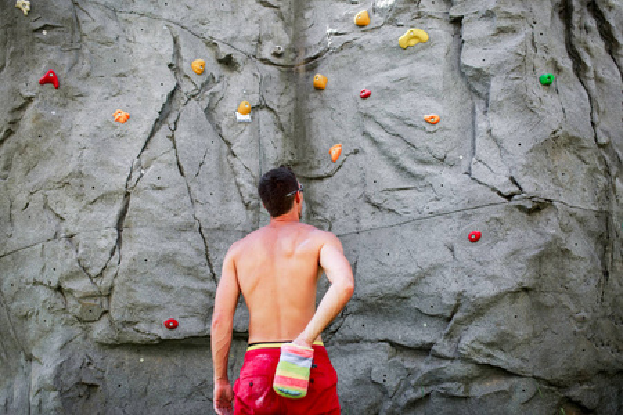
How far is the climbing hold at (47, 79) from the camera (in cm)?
368.0
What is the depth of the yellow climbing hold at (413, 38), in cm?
399.0
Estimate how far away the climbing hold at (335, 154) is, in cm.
414.5
